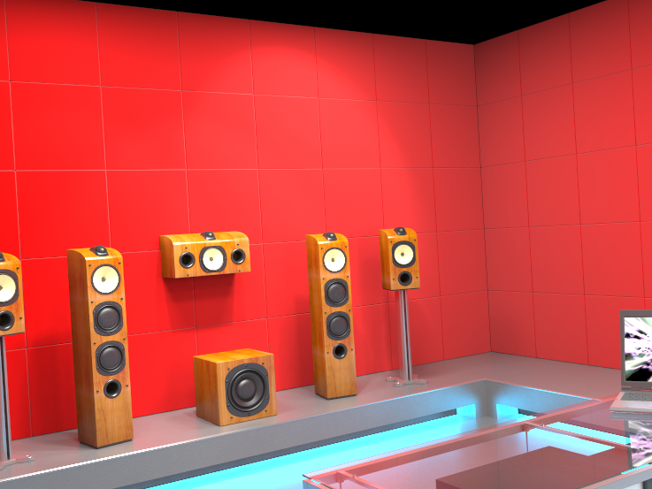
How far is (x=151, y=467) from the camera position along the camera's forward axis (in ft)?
13.3

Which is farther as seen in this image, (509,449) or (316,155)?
(316,155)

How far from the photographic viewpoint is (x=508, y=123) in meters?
6.01

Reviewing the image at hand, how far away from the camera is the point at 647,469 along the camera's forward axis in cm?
190

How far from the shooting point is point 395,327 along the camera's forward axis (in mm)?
5836

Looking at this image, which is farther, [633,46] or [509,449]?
[633,46]

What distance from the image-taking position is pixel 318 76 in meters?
5.52

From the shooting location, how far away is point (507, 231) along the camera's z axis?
608 centimetres

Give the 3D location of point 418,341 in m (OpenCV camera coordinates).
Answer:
(0.70, 0.74, 5.94)

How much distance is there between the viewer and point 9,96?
177 inches

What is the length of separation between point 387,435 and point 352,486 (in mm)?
3128

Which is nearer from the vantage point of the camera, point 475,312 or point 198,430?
point 198,430

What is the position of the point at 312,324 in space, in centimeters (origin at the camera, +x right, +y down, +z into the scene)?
(-8, 52, 510)

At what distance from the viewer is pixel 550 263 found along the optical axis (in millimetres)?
5719

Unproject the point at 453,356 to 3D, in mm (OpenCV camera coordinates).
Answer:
(1001, 882, 6122)

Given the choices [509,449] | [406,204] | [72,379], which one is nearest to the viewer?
[509,449]

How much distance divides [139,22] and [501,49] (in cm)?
276

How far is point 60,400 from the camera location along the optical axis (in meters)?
4.61

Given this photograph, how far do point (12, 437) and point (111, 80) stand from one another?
6.97ft

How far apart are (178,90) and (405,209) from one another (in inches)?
75.4

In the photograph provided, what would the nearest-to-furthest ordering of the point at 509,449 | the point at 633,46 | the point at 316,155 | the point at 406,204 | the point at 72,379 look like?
the point at 509,449, the point at 72,379, the point at 633,46, the point at 316,155, the point at 406,204

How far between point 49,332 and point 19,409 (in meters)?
0.45

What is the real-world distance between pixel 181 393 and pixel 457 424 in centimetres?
178
